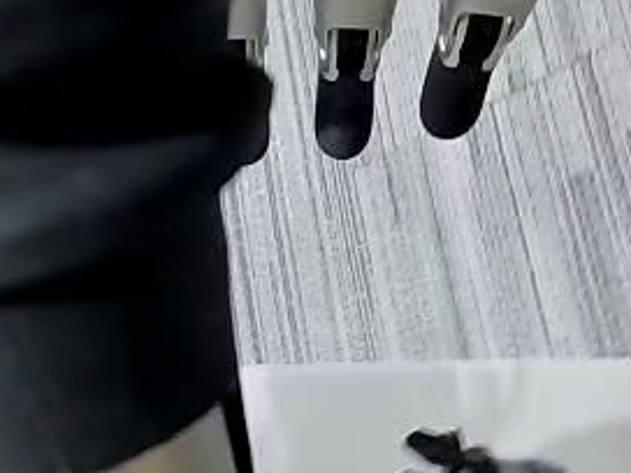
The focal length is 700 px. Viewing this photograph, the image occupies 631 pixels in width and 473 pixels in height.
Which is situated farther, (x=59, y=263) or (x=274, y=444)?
(x=274, y=444)

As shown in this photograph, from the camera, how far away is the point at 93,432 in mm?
62

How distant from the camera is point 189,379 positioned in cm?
6.7

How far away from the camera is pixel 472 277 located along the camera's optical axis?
70.4 cm

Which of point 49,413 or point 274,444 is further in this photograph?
point 274,444

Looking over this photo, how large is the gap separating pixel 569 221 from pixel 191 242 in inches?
24.45

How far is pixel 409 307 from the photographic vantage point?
75.6 cm

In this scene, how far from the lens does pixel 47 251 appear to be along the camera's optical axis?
0.054m

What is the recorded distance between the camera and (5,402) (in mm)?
60

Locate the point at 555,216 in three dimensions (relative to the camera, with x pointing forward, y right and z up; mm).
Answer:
(646, 218, 17)

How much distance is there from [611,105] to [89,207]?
638 mm

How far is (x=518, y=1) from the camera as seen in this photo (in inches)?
5.33

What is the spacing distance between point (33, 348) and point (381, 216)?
0.739 metres

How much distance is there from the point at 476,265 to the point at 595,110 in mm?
180

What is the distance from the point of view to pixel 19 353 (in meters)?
0.058

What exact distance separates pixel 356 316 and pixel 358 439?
18.82 inches

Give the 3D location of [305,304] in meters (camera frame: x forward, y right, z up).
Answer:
(0.853, -0.014, -0.085)

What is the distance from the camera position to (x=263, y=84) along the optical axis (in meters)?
0.068

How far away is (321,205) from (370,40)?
689 millimetres

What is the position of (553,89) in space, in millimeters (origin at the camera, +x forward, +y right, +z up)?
(660, 219, 135)
